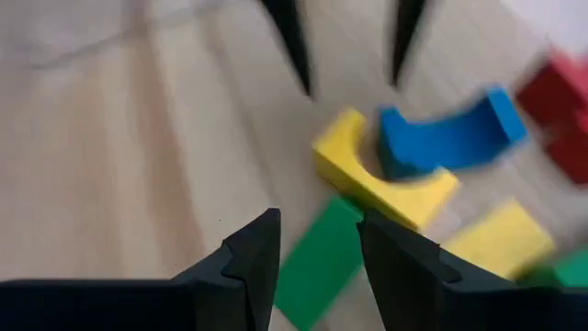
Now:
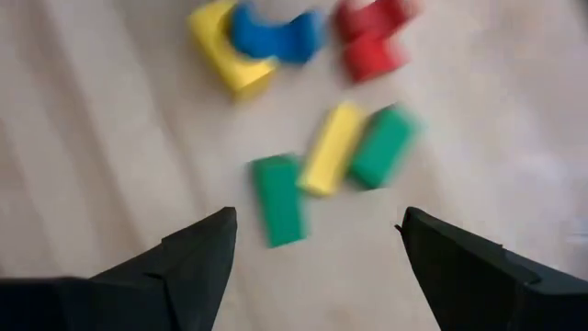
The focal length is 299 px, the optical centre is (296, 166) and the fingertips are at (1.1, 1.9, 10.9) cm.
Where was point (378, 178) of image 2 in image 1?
out of view
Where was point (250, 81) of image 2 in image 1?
[427, 210]
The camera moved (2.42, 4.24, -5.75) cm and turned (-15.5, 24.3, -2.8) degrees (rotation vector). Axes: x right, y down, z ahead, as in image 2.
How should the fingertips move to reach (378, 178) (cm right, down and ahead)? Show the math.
Same point in image 1: out of view, so can't triangulate
Estimated depth ~ 21.1 cm
Right of the camera = (x - centre x) * depth / focal length = (378 - 296) * 21.1 / 299 = 5.8 cm
Down from the camera = (y - centre y) * depth / focal length = (178 - 166) * 21.1 / 299 = 0.8 cm
Offset = (right, down, depth) - fingertips = (5.8, 0.8, 21.1) - (1.1, 1.9, 10.9) = (4.7, -1.1, 10.2) cm
Is that point where the fingertips would close? no
